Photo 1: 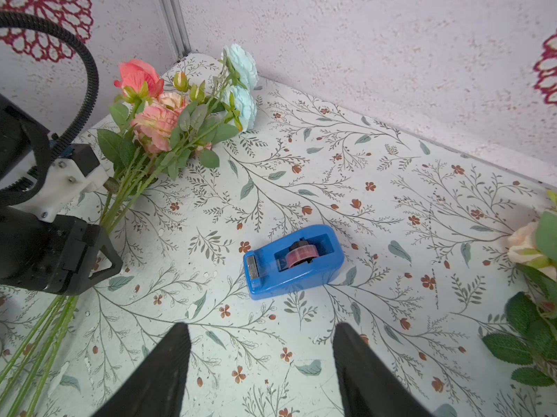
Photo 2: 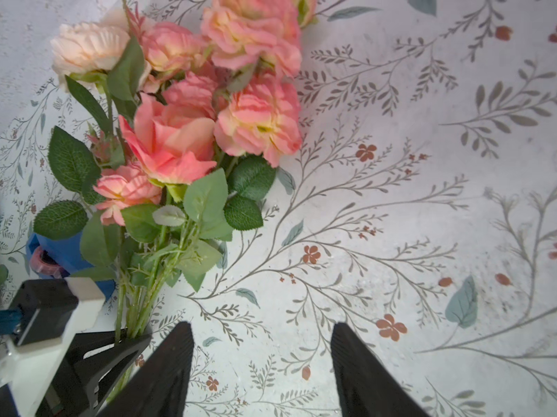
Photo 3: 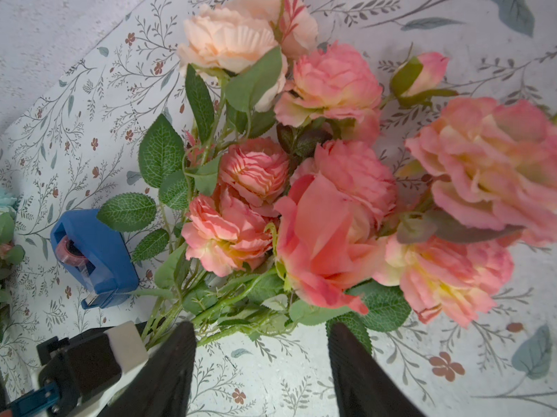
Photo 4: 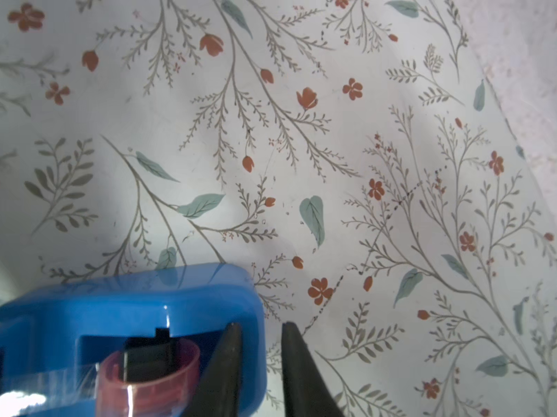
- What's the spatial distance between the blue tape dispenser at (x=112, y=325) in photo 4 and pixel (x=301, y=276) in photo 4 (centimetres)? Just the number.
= 11
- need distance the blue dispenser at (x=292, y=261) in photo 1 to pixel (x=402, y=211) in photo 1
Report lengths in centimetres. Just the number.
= 19
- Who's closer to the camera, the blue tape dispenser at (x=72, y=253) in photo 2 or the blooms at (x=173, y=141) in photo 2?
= blooms
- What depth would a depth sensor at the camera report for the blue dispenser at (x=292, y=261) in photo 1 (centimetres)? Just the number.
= 27
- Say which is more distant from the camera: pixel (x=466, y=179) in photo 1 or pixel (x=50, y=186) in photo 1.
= pixel (x=466, y=179) in photo 1
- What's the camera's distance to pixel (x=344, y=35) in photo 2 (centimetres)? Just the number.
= 20
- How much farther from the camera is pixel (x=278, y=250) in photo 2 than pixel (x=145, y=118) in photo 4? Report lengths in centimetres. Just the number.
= 8
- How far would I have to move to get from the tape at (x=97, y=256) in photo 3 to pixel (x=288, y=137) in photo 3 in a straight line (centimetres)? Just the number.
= 26
